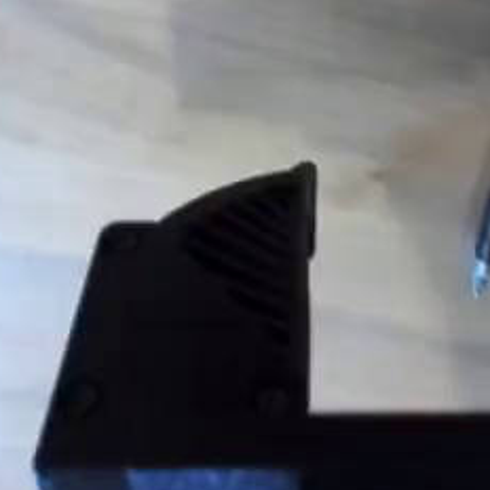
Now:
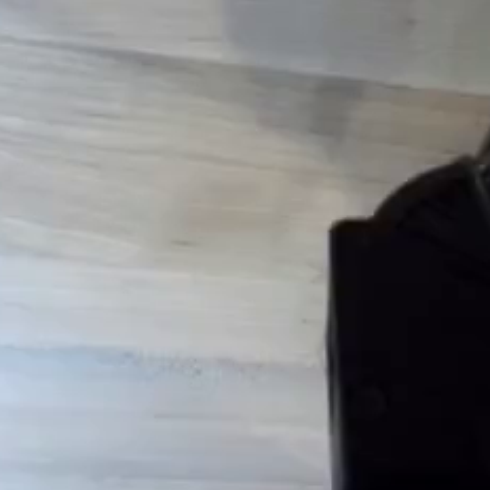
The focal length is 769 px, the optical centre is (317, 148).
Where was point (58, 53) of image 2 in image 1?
out of view
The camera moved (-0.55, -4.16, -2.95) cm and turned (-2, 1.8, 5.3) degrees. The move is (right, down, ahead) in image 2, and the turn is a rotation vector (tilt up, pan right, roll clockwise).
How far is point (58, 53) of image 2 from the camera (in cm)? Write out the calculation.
Match in image 1: out of view, so can't triangulate
Depth ≈ 23.6 cm
